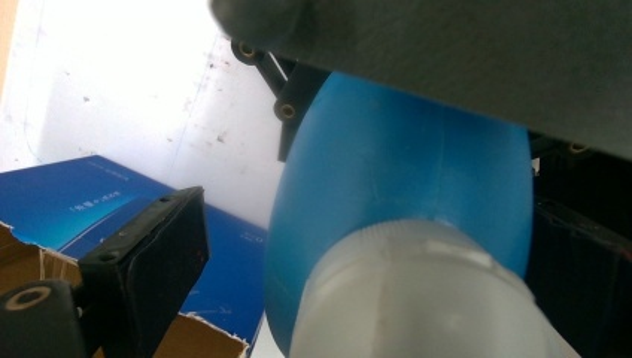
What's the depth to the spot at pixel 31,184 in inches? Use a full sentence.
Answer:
By my estimate, the spot at pixel 31,184 is 10.5 in from the camera.
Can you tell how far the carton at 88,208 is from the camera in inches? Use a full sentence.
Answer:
The carton at 88,208 sits 10.7 in from the camera.
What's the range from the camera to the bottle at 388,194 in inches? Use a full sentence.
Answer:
Measured from the camera, the bottle at 388,194 is 2.5 in away.
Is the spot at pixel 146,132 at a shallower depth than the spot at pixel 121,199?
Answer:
no
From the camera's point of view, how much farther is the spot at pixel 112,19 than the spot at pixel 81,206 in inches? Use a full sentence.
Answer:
Behind the spot at pixel 81,206, at a greater camera distance, sits the spot at pixel 112,19, by 2.4 in.
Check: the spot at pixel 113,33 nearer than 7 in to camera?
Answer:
no
